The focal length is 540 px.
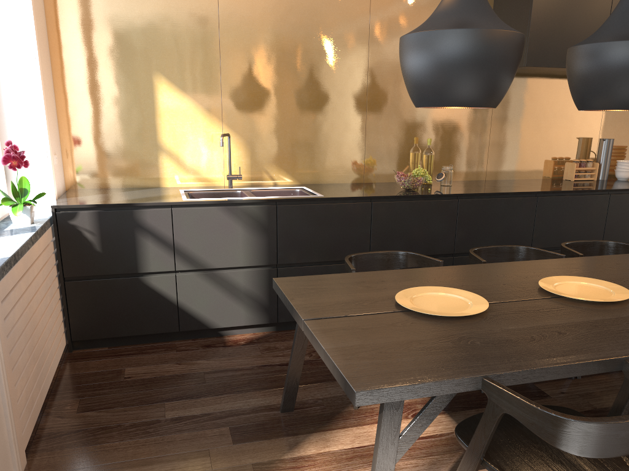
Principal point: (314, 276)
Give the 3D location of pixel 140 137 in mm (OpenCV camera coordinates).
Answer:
(-1177, -941, 3684)

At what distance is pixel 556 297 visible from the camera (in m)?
2.23

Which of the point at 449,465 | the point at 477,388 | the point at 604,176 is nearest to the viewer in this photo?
the point at 477,388

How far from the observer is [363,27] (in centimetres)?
388

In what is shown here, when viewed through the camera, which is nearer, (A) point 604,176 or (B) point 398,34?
(B) point 398,34

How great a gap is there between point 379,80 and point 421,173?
2.70ft

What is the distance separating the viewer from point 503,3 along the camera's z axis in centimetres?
398

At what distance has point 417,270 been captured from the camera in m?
2.59

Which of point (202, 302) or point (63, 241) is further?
point (202, 302)

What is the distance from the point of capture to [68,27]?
3.40m

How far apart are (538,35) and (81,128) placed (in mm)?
3164

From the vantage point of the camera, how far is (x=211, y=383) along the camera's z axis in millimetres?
2901

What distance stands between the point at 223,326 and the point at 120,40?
1.96 metres

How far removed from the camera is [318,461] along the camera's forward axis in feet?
7.40

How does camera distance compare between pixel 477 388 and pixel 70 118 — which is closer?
pixel 477 388

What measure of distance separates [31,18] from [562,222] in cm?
364

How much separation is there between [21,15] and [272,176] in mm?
1794

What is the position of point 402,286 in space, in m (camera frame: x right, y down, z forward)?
(0.38, 0.04, 2.34)

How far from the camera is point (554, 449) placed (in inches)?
65.9

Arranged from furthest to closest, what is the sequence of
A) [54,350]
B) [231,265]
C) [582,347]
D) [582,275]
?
[231,265], [54,350], [582,275], [582,347]

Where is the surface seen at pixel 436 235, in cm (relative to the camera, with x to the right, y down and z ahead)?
(83, -28, 371)

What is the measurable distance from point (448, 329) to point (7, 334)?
165 centimetres

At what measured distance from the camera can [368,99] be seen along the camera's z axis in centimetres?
404
